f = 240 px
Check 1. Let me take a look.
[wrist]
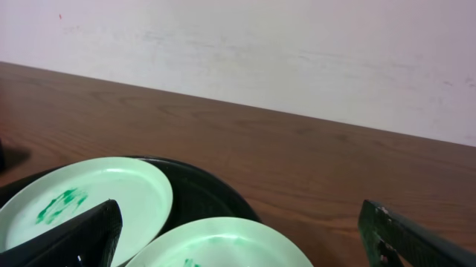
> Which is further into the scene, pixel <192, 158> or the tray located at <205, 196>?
Pixel <192, 158>.
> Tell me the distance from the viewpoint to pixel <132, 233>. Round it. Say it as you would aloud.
Twenty-seven centimetres.
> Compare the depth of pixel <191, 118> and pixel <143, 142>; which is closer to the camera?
Pixel <143, 142>.
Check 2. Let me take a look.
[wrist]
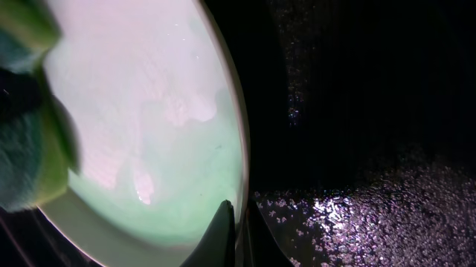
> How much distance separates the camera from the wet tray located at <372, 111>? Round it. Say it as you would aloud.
Eight centimetres.
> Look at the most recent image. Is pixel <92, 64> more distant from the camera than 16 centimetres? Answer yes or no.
No.
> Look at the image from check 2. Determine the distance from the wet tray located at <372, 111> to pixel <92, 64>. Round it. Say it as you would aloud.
Thirteen centimetres.
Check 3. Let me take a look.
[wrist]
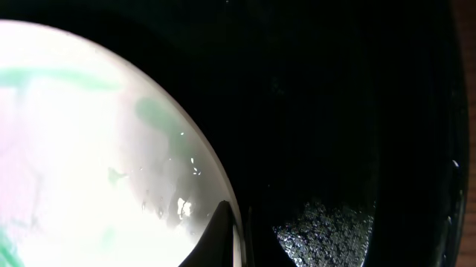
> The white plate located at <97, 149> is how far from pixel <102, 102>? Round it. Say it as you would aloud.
Two centimetres.
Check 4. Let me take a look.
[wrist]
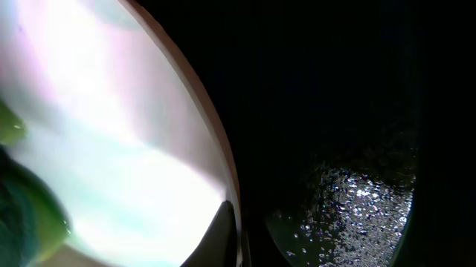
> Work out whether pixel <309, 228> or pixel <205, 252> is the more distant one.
Pixel <309, 228>.
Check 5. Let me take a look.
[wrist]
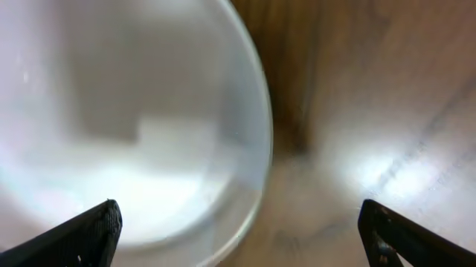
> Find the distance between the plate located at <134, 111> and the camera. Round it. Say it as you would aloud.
Thirteen centimetres.
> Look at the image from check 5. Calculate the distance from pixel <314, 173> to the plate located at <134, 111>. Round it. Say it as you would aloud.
Ten centimetres.
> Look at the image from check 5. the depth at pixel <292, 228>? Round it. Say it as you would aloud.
Fourteen centimetres.
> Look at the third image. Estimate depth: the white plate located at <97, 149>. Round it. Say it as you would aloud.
Ten centimetres.
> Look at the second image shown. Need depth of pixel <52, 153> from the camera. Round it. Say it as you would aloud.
Fifteen centimetres.
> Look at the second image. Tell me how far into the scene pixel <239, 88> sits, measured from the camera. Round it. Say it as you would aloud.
Nine centimetres.
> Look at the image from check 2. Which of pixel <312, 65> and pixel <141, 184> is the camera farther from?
Pixel <141, 184>.
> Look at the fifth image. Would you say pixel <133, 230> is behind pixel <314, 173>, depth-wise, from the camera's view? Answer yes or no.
Yes.
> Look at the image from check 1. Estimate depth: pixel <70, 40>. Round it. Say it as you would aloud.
Sixty-eight centimetres.
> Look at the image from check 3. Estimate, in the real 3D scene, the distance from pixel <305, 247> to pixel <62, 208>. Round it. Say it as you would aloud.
Eleven centimetres.
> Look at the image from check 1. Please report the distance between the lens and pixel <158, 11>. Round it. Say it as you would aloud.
Fifty-seven centimetres.
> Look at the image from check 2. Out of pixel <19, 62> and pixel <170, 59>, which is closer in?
Pixel <170, 59>.
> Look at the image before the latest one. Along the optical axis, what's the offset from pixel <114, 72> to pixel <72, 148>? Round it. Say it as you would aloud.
Three centimetres.
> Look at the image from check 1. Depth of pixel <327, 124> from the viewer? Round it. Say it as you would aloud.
Fifty-seven centimetres.
